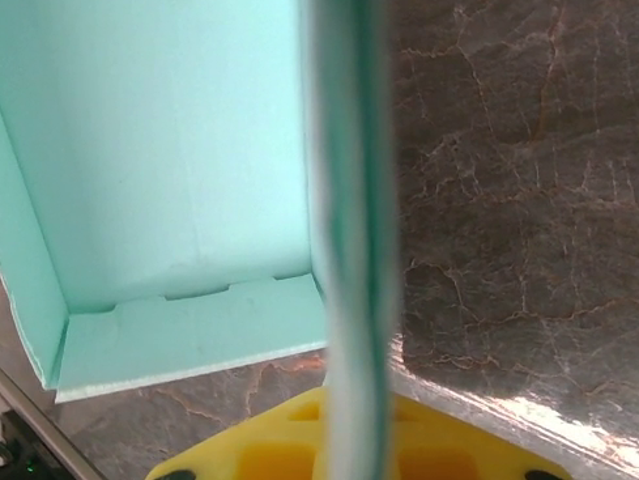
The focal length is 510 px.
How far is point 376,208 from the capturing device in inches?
7.57

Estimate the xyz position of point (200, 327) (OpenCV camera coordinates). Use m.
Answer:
(-0.042, 0.031, 0.188)

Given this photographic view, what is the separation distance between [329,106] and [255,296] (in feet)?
0.251

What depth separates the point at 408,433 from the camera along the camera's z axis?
0.072 m

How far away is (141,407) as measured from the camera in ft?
1.181

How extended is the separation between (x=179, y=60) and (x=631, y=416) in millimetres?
182

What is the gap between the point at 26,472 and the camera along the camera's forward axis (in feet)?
1.571

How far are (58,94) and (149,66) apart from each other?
3.0 centimetres

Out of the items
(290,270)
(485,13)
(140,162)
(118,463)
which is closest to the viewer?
(485,13)

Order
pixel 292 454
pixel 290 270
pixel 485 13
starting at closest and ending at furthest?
pixel 292 454 < pixel 485 13 < pixel 290 270

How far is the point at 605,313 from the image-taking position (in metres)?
0.149

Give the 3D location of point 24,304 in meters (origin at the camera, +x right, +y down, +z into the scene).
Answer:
(-0.094, 0.020, 0.170)

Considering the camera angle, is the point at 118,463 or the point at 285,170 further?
the point at 118,463

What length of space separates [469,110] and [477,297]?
65mm

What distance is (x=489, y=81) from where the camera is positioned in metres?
0.164

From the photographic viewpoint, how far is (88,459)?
0.436m

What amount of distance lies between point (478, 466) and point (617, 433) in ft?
0.380

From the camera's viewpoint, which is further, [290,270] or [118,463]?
[118,463]

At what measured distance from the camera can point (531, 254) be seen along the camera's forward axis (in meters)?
0.163

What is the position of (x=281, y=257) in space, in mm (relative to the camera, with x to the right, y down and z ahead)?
(-14, 6, 200)

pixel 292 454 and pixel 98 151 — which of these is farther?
pixel 98 151

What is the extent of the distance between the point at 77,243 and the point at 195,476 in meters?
0.146

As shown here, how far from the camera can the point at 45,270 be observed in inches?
7.27
